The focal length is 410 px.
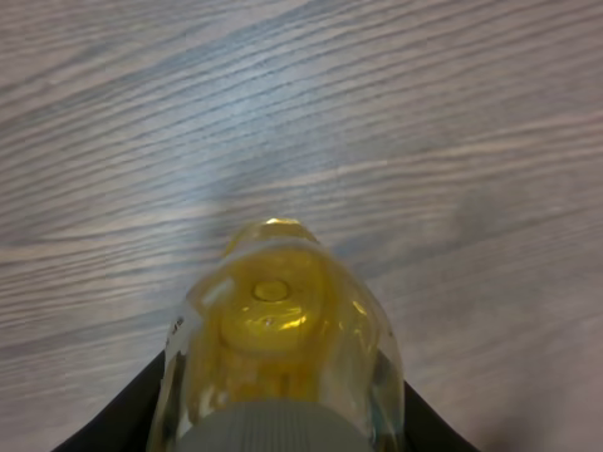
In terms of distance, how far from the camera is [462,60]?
0.310 metres

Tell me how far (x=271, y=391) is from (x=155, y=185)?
0.260m

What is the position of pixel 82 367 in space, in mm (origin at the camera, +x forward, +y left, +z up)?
(290, 163, -105)

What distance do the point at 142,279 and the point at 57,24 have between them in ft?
0.607

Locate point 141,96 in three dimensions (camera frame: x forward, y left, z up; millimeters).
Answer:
(276, 112, 91)

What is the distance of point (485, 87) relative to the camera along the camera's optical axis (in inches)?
12.41

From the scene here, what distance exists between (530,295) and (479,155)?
0.122 m

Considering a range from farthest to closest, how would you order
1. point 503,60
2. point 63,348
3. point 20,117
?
point 503,60 → point 63,348 → point 20,117

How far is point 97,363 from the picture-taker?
292 mm

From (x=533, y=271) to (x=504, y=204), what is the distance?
0.061 meters

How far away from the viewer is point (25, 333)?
281 millimetres

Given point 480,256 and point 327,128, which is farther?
point 480,256

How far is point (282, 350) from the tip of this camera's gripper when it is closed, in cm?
4.5

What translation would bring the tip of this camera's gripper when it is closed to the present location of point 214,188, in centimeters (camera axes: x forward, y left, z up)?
(19.7, 5.4, 6.1)

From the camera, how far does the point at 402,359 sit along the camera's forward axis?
12.97 inches

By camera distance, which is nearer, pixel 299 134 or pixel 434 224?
pixel 299 134

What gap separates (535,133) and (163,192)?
284 millimetres

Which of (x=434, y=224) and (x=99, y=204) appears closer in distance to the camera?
(x=99, y=204)

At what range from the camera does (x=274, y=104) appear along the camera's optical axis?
0.292 m

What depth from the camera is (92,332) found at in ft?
0.946

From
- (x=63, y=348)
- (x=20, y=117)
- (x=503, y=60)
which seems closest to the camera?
(x=20, y=117)

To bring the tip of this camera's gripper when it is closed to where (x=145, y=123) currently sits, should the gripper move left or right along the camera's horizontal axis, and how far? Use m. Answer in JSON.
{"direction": "left", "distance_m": 0.101}

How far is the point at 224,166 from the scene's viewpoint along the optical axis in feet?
0.954

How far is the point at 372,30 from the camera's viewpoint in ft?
0.975

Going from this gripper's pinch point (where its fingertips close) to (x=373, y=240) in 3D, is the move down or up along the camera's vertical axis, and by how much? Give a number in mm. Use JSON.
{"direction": "up", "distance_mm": 23}

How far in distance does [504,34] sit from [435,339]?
237mm

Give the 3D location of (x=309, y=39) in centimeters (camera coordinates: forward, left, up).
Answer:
(29.1, -0.5, 13.2)
